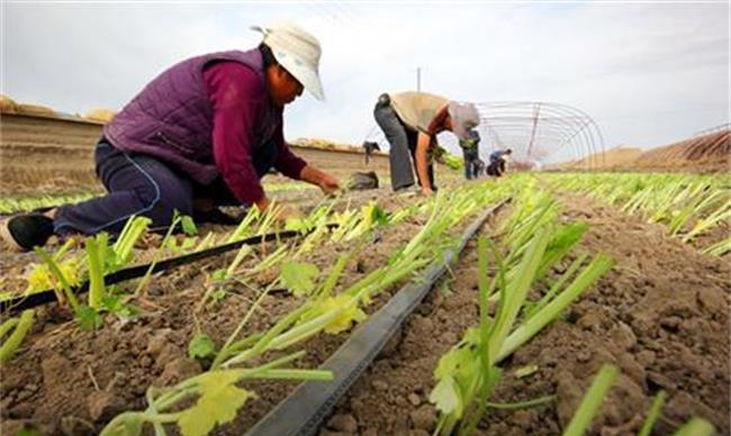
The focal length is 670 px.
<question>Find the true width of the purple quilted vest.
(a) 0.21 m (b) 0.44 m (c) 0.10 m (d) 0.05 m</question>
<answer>b</answer>
